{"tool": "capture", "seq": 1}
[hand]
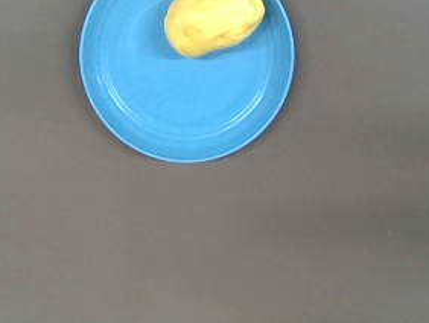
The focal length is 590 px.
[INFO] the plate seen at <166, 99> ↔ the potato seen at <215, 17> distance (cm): 10.1
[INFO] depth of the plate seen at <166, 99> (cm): 56.5
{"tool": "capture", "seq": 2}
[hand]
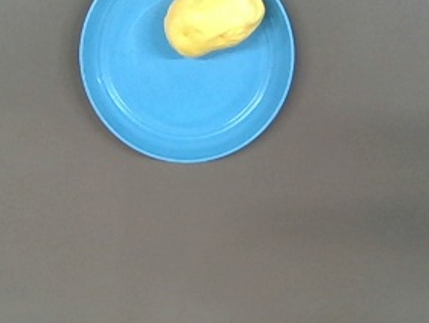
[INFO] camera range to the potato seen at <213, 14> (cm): 50.3
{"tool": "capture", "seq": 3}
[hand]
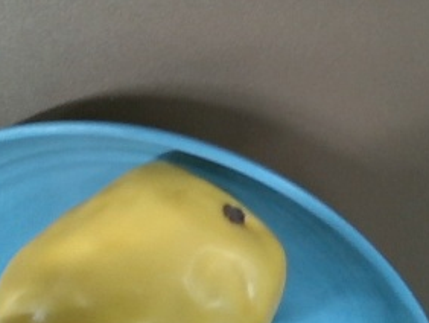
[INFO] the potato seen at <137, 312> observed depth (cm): 13.2
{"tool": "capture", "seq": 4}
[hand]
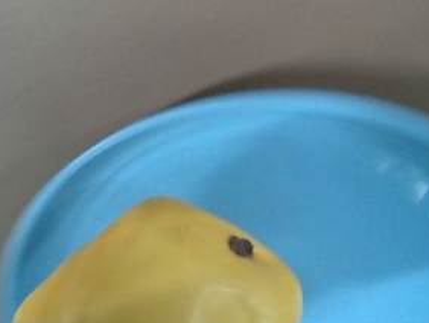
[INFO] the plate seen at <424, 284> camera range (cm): 19.8
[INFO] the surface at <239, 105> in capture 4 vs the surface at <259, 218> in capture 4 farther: surface at <259, 218> in capture 4
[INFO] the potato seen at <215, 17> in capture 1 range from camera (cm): 50.3
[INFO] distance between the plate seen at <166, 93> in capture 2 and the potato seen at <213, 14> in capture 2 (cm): 9.7
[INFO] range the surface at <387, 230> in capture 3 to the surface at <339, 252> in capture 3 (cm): 1.7
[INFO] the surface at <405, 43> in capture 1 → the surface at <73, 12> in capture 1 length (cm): 31.4
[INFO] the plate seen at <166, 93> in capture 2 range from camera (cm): 56.3
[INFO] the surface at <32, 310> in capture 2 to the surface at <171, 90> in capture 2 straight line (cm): 28.3
